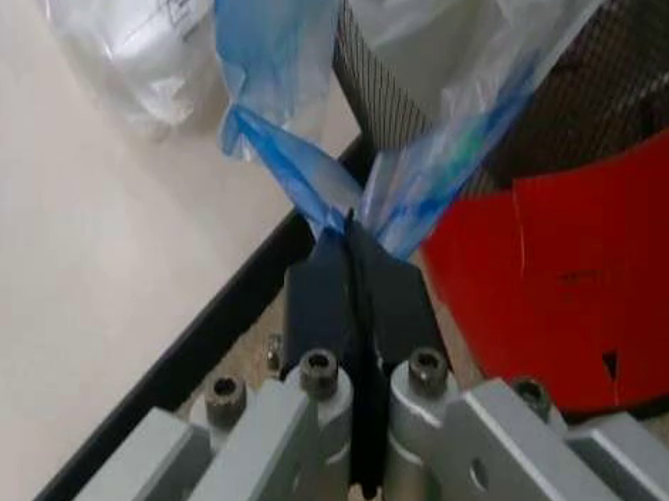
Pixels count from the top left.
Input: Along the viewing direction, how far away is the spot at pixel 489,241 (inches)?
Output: About 9.8 inches.
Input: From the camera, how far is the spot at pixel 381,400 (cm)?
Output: About 9.2 centimeters.
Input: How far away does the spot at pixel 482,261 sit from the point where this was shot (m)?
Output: About 0.261 meters.
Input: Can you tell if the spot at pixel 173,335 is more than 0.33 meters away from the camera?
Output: Yep.
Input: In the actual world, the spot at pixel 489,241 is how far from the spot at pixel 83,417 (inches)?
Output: About 16.5 inches.
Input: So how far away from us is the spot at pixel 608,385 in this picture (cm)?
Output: About 28.5 centimeters.
